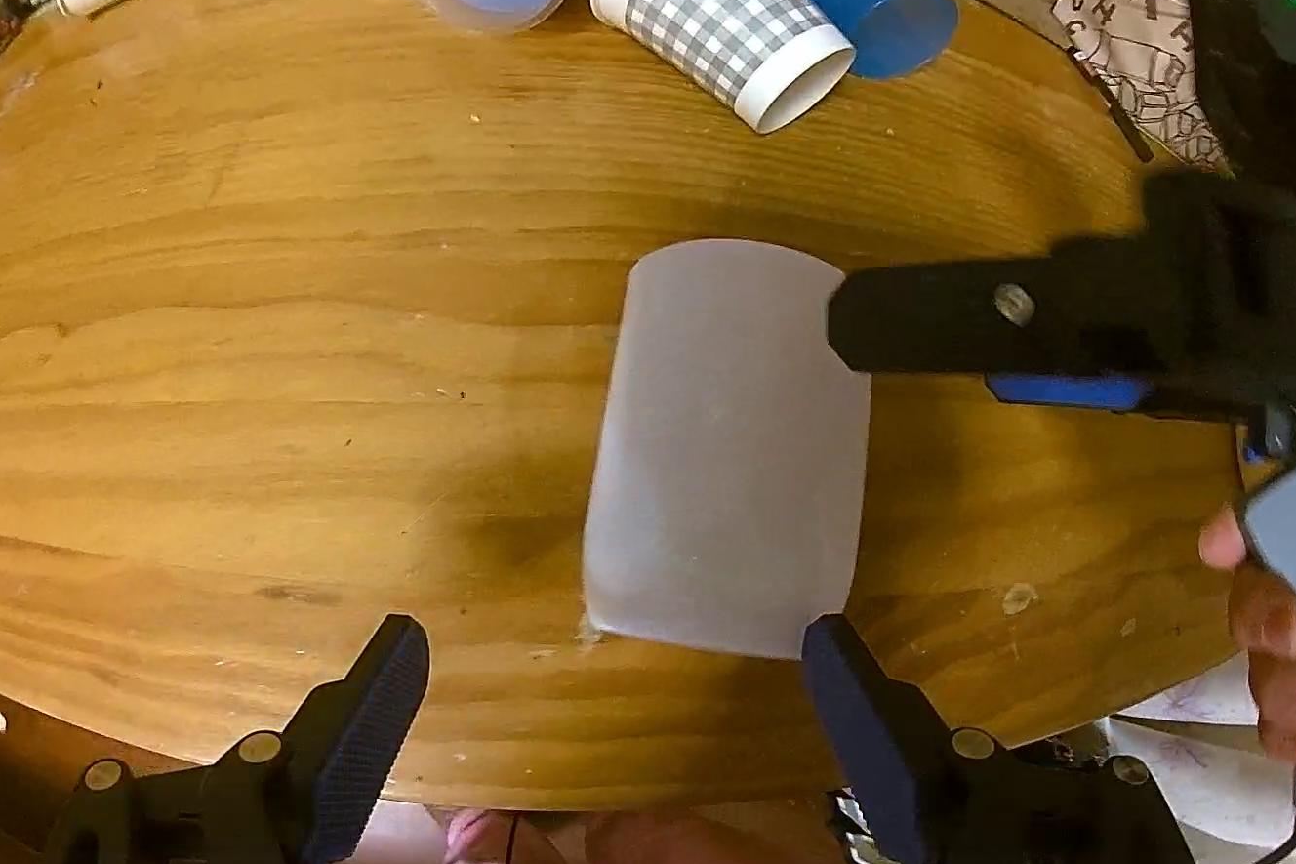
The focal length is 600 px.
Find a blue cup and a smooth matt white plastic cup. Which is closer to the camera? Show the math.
Blue cup: at (898, 18), depth ≈ 18.7 cm
Smooth matt white plastic cup: at (724, 512), depth ≈ 11.6 cm
Depths: 11.6 < 18.7
Closer: smooth matt white plastic cup
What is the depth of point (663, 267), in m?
0.133
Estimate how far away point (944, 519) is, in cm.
18.1
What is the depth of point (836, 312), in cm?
9.8
